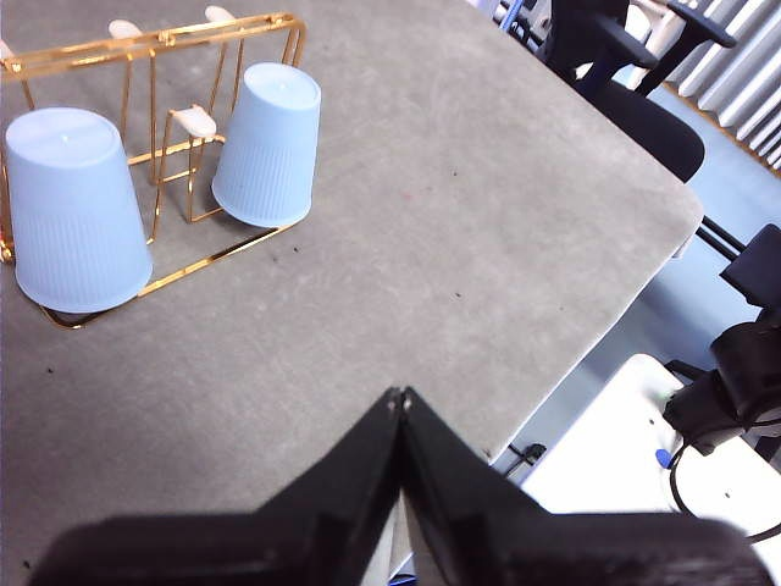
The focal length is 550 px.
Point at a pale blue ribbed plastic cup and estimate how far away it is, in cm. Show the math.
Location: (79, 241)
Opposite edges: (70, 107), (87, 311)
Apparent span = sqrt((87 - 70)**2 + (311 - 107)**2) = 205 px
Actual span ~ 12.8 cm
Distance = focal length * actual span / apparent span = 550 * 12.8 / 205 = 34.3 cm
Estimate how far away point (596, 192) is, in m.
0.75
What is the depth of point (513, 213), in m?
0.66
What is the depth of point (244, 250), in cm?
49.4
